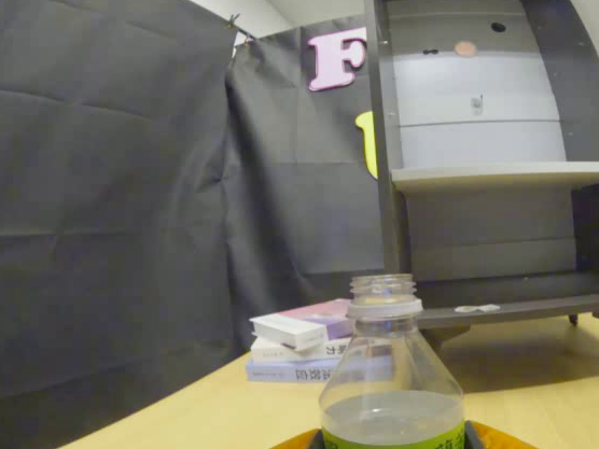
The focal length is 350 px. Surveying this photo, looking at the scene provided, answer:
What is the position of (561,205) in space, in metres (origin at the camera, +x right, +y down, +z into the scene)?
(0.531, -0.057, 0.558)

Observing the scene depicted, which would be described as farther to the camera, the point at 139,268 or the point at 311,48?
the point at 311,48

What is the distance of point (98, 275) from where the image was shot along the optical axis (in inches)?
31.28

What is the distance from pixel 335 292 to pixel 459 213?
49.2 centimetres

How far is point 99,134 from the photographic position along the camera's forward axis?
2.743ft

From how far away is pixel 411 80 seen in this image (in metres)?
0.680

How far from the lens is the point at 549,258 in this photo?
0.561m

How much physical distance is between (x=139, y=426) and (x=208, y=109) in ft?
3.708

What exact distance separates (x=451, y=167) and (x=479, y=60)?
46.7cm

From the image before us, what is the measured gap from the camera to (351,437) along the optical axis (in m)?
0.097

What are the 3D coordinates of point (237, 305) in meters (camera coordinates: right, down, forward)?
(-0.213, 0.295, 1.102)

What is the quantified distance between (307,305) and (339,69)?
0.961 metres

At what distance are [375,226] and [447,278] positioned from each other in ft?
1.233

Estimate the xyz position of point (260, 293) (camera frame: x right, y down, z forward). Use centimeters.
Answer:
(-13.2, 24.6, 108.3)

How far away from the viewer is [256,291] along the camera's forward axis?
1.087 metres

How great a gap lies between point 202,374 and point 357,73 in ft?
4.131

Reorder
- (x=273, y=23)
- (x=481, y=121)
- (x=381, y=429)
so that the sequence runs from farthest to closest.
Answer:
(x=273, y=23) → (x=481, y=121) → (x=381, y=429)

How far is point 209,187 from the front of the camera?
3.682 feet

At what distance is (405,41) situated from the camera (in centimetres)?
69.1

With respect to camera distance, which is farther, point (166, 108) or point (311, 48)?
point (311, 48)

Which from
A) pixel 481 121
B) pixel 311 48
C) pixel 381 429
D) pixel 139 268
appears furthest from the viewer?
pixel 311 48

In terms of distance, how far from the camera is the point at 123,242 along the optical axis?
87.2cm

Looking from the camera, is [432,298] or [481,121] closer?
[432,298]
